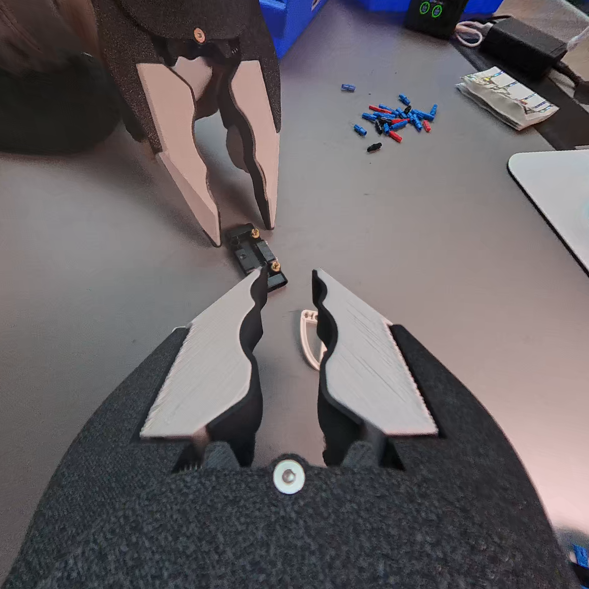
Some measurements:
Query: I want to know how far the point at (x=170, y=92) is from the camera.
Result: 154 millimeters
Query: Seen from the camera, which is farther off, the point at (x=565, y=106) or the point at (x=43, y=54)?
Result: the point at (x=565, y=106)
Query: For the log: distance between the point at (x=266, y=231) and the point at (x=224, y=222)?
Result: 34 millimeters
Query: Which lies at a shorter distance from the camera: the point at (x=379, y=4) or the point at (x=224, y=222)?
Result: the point at (x=224, y=222)
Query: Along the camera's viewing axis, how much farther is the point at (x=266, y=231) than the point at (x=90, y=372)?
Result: 63 millimeters
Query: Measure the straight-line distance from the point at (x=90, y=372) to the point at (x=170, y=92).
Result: 163 millimeters
